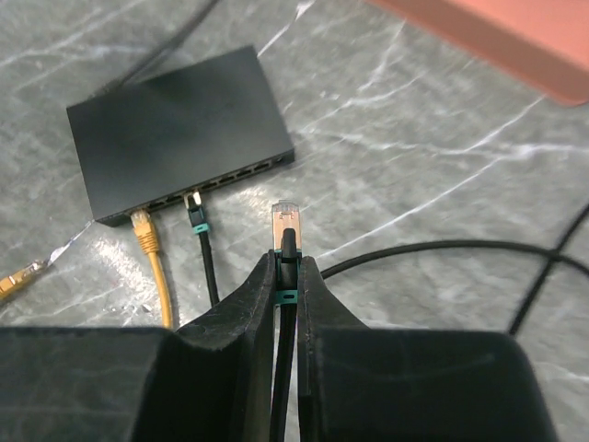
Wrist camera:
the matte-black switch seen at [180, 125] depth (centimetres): 28.1
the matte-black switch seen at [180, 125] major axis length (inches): 6.2
